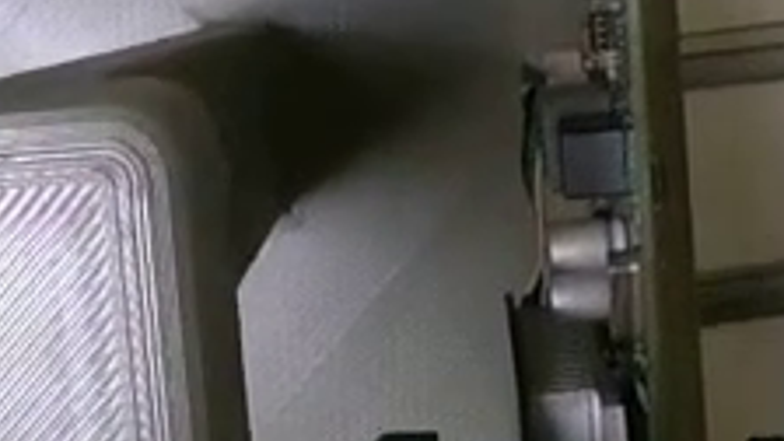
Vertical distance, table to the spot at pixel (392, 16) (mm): 0
